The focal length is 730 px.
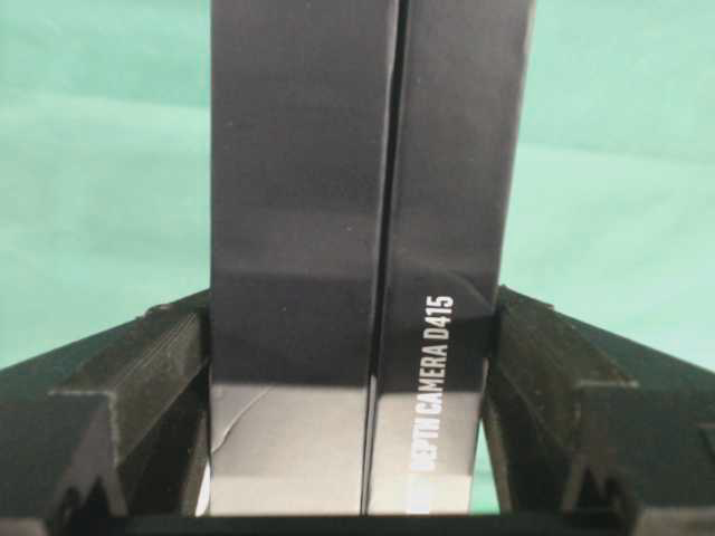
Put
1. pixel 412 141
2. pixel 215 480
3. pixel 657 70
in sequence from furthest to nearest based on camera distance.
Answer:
pixel 657 70 → pixel 215 480 → pixel 412 141

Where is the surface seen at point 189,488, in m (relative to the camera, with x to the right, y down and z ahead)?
(-0.029, 0.037, 0.130)

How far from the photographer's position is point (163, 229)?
15.69 inches

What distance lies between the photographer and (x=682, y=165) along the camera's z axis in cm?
37.6

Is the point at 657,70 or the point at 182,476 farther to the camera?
the point at 657,70

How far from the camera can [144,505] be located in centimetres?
11.5

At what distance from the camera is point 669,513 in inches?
3.08

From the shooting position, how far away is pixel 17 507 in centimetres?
7.8

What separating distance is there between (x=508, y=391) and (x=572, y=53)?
0.278 meters

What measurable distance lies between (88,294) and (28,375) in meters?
0.333

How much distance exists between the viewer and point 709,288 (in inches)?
15.50

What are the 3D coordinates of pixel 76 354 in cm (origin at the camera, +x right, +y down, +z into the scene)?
(-4.2, 1.1, 10.9)

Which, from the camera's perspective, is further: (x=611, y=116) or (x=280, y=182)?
(x=611, y=116)

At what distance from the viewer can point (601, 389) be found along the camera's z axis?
9.4 cm

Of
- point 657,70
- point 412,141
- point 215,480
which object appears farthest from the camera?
point 657,70

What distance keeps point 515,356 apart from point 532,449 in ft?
0.052

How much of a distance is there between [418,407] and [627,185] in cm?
29.6

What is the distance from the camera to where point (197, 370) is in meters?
0.133

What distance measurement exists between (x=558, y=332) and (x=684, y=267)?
0.313 meters

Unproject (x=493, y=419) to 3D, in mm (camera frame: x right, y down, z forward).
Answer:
(27, 27, 138)

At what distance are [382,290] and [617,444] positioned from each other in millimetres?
47

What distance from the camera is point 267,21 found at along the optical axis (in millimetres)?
105

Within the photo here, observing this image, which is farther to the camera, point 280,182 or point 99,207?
point 99,207
